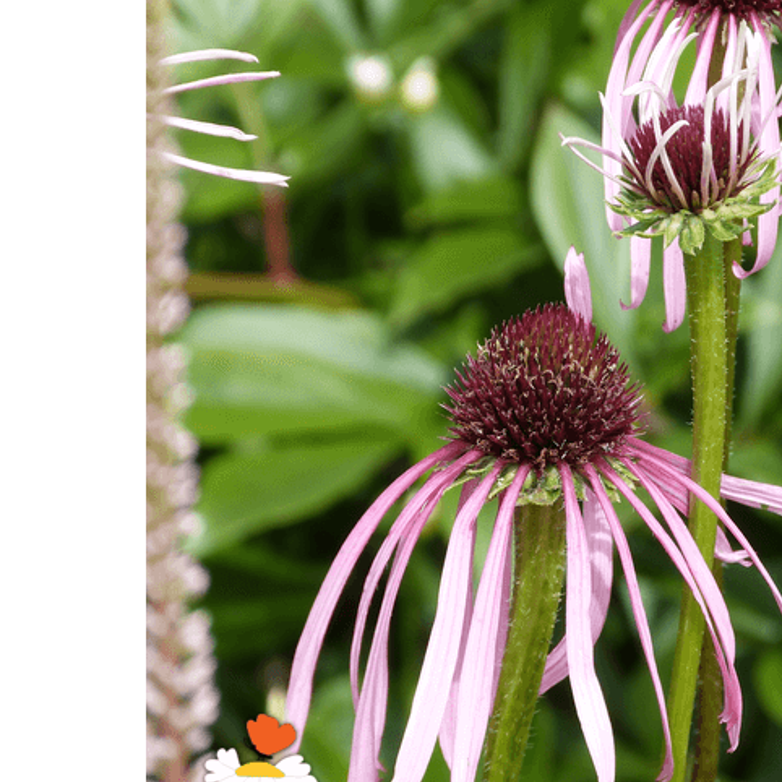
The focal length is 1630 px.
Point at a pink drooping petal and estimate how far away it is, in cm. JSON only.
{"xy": [481, 664], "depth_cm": 21.6}
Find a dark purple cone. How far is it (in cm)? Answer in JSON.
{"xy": [544, 393], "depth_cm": 22.0}
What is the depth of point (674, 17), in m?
0.243
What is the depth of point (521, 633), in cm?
21.4
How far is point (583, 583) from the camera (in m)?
0.219
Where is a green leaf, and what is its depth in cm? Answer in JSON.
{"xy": [304, 373], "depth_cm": 36.7}
